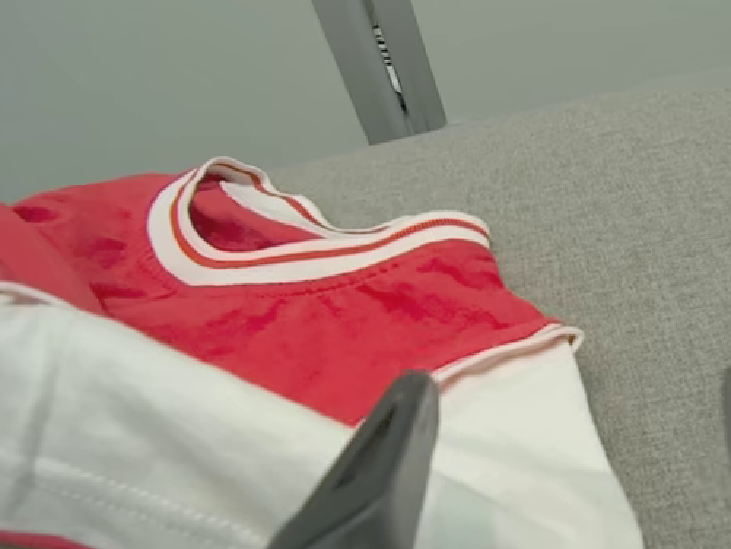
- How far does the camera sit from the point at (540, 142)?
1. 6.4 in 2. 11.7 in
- 2
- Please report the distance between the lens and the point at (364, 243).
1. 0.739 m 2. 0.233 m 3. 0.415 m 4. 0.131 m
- 2
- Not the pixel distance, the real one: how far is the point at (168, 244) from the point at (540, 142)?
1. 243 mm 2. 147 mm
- 2
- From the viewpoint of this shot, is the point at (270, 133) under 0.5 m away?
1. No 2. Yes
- 1
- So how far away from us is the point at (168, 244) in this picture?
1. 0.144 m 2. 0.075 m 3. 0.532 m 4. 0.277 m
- 4
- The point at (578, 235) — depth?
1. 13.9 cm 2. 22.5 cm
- 2
